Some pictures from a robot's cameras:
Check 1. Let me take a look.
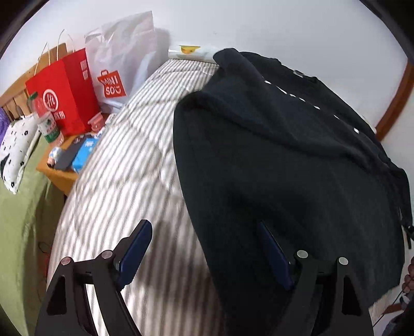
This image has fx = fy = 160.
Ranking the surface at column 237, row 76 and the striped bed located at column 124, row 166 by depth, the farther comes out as the surface at column 237, row 76.
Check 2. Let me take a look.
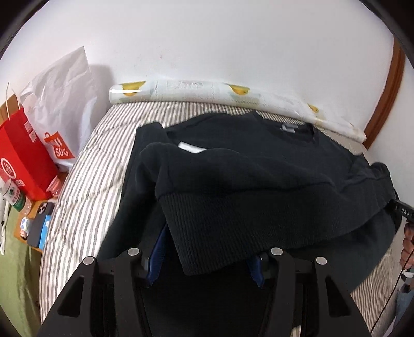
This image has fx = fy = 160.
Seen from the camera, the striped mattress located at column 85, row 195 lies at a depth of 0.16 m.
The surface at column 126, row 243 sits 0.12 m from the camera.
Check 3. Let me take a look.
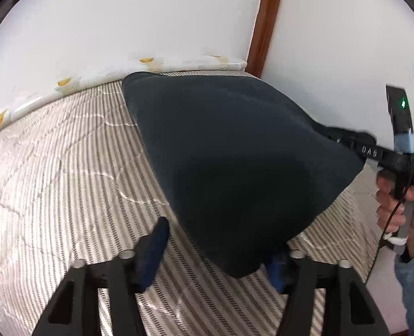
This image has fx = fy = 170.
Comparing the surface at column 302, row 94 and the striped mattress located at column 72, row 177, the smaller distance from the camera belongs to the striped mattress located at column 72, row 177.
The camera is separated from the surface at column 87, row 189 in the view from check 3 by 0.16 m.
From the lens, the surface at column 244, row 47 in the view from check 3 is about 0.56 m away.
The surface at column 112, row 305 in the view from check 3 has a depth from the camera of 0.04 m.
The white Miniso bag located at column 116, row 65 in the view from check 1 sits 0.28 m from the camera.
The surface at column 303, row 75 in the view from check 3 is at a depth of 0.49 m.
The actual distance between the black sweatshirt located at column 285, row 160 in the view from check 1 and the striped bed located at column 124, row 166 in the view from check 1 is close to 0.18 m.
